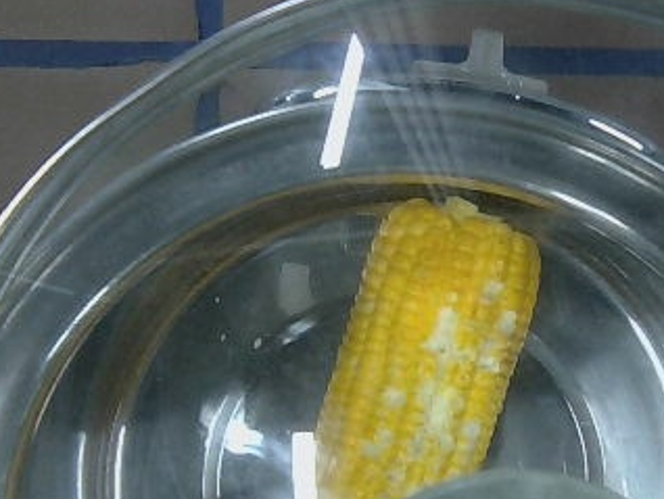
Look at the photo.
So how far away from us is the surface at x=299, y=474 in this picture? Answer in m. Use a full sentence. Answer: Seen from the camera, the surface at x=299, y=474 lies at a depth of 0.299 m.
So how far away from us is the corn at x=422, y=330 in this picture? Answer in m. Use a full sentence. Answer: Seen from the camera, the corn at x=422, y=330 lies at a depth of 0.268 m.
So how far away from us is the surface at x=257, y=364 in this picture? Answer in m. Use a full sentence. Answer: Seen from the camera, the surface at x=257, y=364 lies at a depth of 0.301 m.
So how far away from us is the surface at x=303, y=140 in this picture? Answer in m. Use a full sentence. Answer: Seen from the camera, the surface at x=303, y=140 lies at a depth of 0.229 m.
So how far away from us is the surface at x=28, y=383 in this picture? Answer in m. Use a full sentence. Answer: Seen from the camera, the surface at x=28, y=383 lies at a depth of 0.227 m.
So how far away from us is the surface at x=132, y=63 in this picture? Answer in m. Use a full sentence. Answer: Seen from the camera, the surface at x=132, y=63 lies at a depth of 0.364 m.
